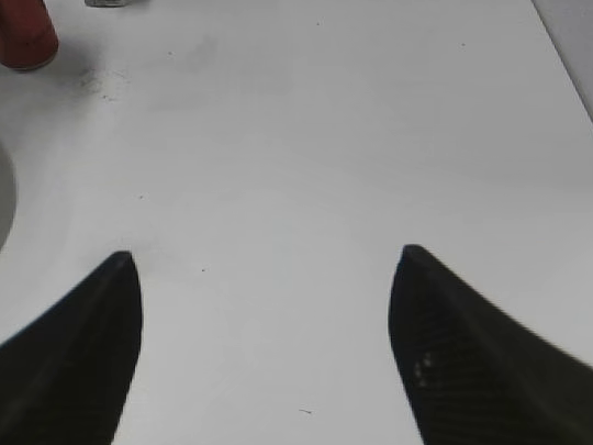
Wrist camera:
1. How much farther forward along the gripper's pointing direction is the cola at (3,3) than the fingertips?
36.8 cm
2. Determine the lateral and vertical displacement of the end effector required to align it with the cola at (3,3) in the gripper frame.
Left by 20.9 cm; up by 2.2 cm
